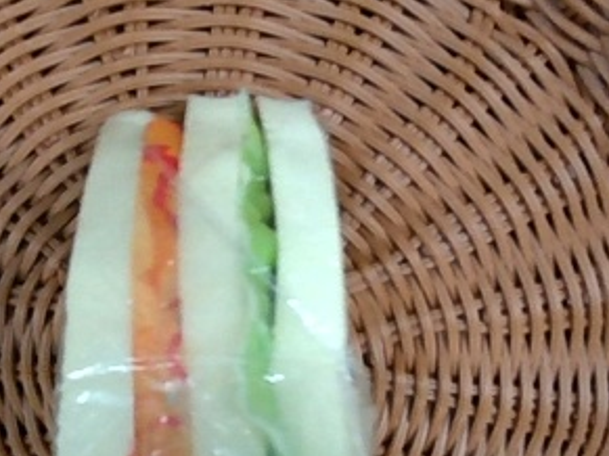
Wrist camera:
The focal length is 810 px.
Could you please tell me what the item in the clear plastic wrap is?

It is a sandwich, which may be a toy or a model.

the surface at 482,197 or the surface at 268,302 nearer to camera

Going with the surface at 268,302.

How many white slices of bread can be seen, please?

Three slices.

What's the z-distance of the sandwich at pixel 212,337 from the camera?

0.140 metres or so.

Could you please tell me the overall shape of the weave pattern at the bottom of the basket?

The weave forms a round, circular pattern.

